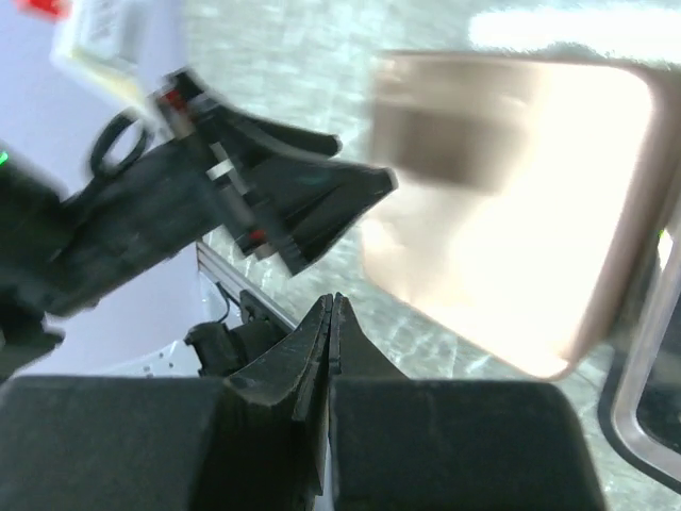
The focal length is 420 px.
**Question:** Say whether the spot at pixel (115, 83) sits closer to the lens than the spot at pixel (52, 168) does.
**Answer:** yes

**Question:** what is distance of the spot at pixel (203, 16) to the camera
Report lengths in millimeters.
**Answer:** about 598 mm

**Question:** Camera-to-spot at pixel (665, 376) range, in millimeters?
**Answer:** about 261 mm

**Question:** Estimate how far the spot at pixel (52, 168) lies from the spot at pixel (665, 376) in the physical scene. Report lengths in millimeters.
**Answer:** about 782 mm

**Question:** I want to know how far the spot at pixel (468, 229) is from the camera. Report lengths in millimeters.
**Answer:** about 267 mm

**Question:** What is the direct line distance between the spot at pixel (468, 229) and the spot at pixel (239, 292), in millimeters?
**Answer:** about 550 mm

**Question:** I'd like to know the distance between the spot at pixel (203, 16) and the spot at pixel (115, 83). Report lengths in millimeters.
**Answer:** about 484 mm

